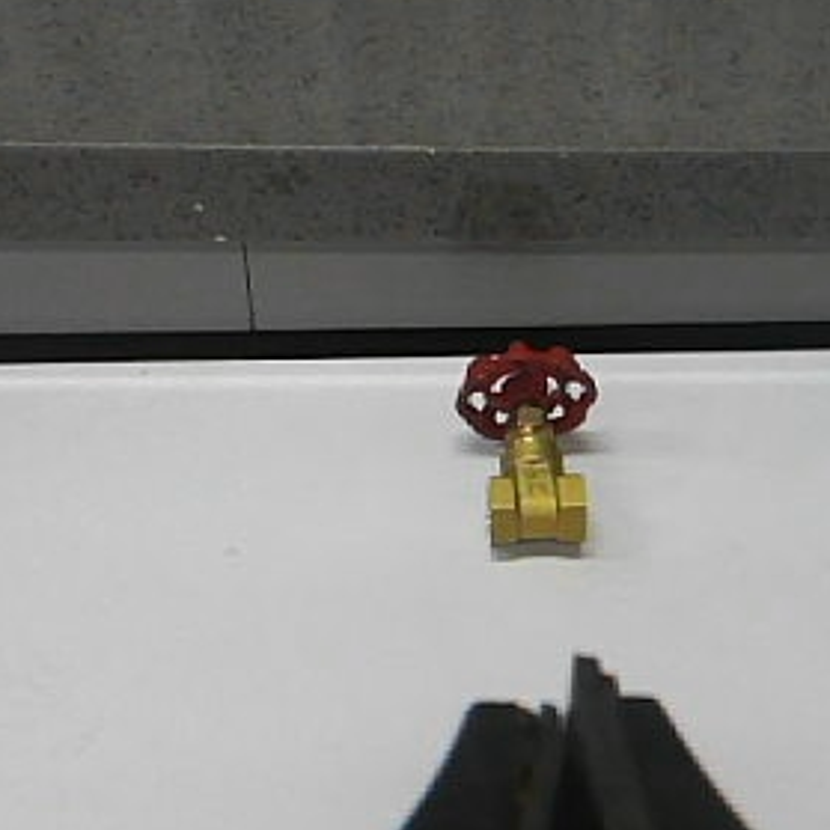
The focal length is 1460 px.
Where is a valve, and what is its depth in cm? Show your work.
Position in the image: (528, 394)
Edges: (526, 346), (526, 539)
Apparent size = 539 - 346 = 193 px
Physical size: about 7.1 cm
Depth = focal length * physical size / apparent size = 1460 * 7.1 / 193 = 53.7 cm
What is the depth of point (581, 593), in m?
0.497
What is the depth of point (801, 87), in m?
0.588
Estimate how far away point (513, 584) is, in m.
0.500
